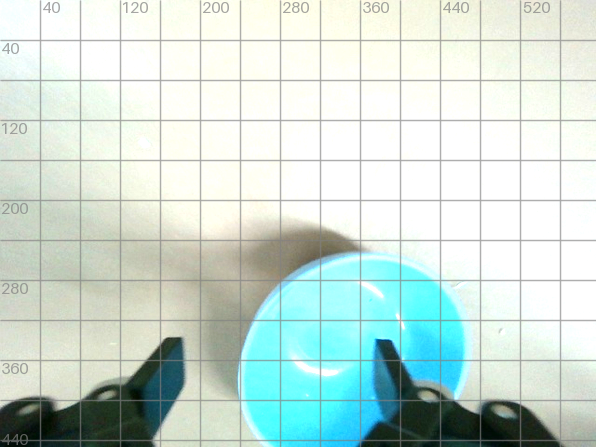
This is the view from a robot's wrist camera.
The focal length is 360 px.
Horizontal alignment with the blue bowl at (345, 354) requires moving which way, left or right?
right
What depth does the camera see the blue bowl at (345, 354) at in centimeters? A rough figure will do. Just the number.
24
